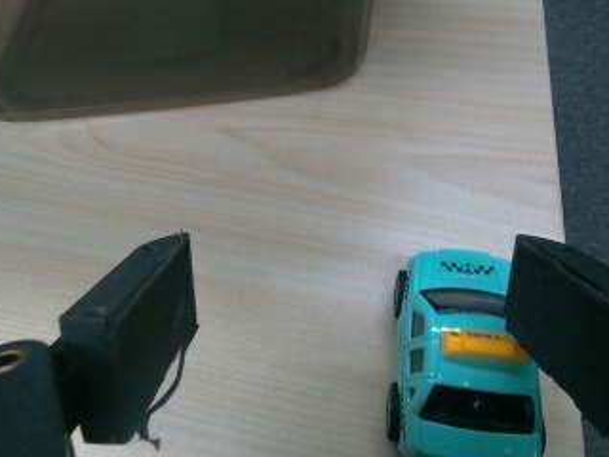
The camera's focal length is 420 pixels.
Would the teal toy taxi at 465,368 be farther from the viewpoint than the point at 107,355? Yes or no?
Yes
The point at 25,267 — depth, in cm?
~16.5 cm
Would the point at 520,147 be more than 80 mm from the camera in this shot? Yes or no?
Yes
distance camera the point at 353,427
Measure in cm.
~12.6 cm
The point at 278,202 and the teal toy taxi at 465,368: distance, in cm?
~9.5 cm
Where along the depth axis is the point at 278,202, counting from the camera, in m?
~0.168 m
